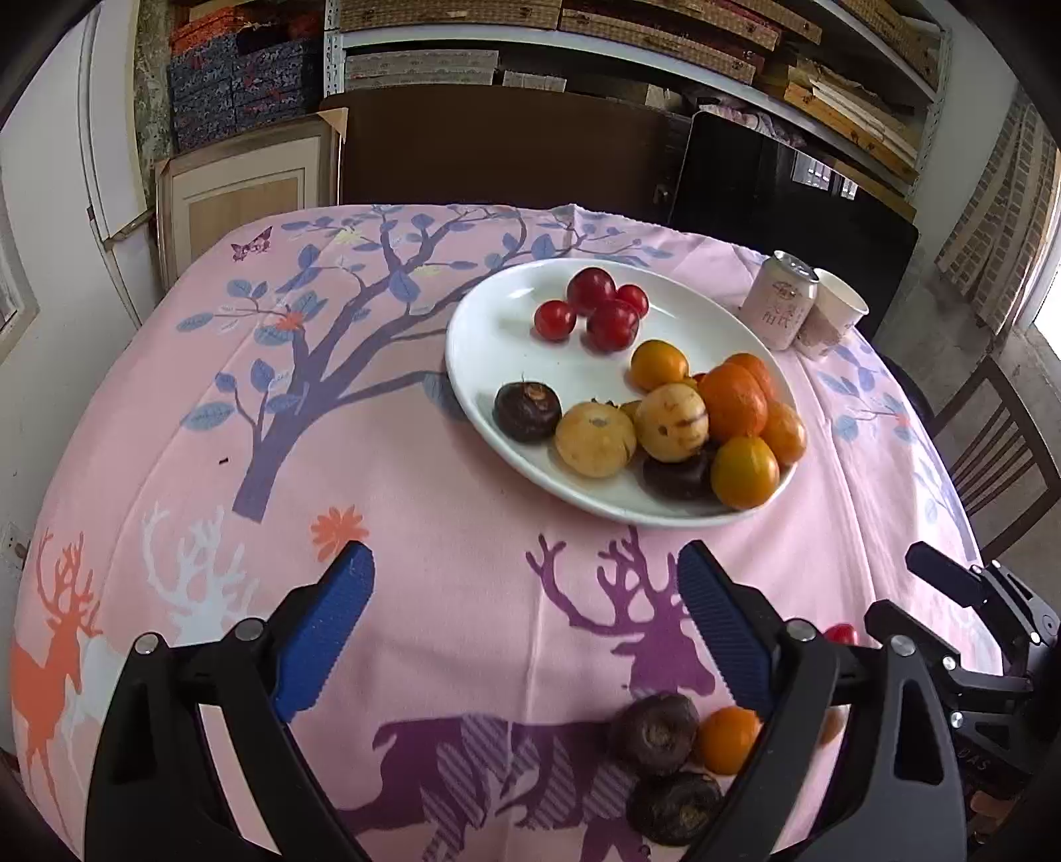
How wide does the hand have to open to take the red tomato at (554, 318)? (in inches)

1.2

Of the two, the white oval plate at (495, 348) and the small orange at (727, 735), which one is farther back?

white oval plate

whats closer to the camera the dark brown wrinkled fruit at (654, 735) or the red tomato at (554, 318)

dark brown wrinkled fruit

